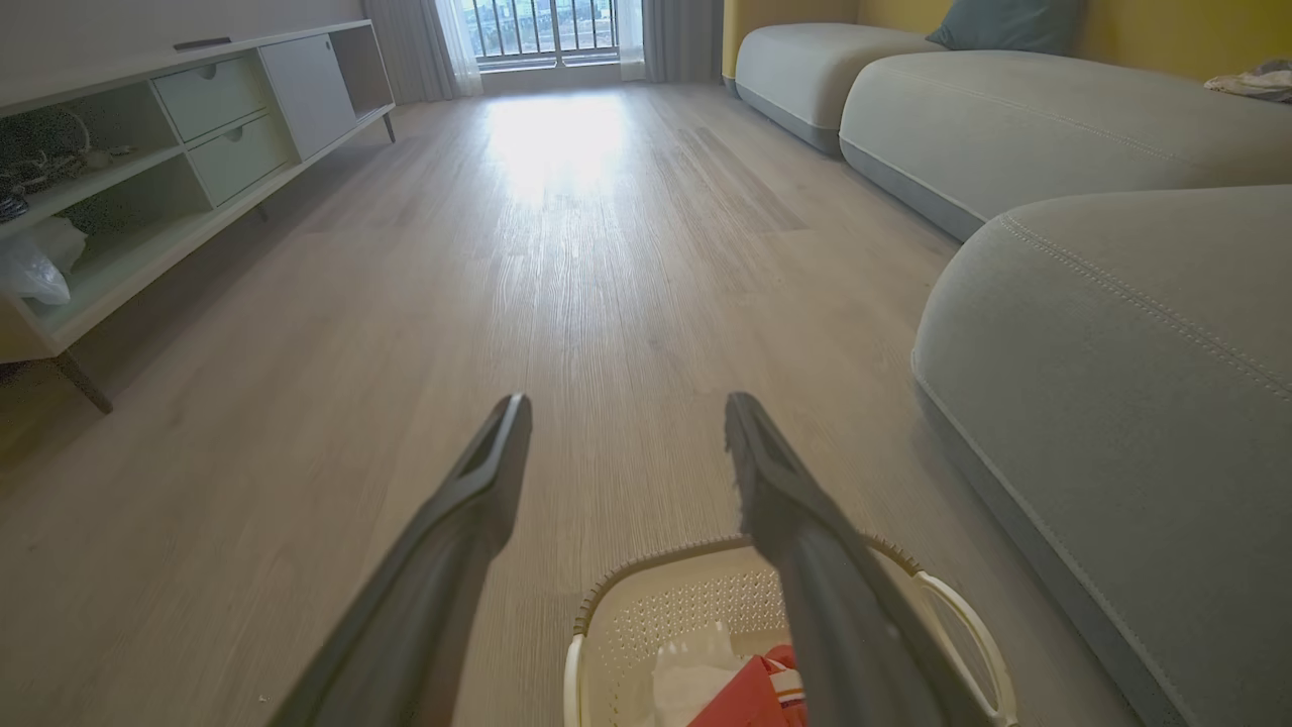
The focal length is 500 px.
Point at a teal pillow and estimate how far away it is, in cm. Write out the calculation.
Pixel: (962, 33)
Endpoints: (940, 27), (1077, 27)
Apparent size = 1077 - 940 = 137 px
Real size ≈ 38.7 cm
Distance = focal length × real size / apparent size = 500 × 38.7 / 137 = 141.2 cm
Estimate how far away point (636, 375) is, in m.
0.85
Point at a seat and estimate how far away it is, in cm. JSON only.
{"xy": [800, 62], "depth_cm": 178.1}
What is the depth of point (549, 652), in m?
0.51
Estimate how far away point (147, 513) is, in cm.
67.2
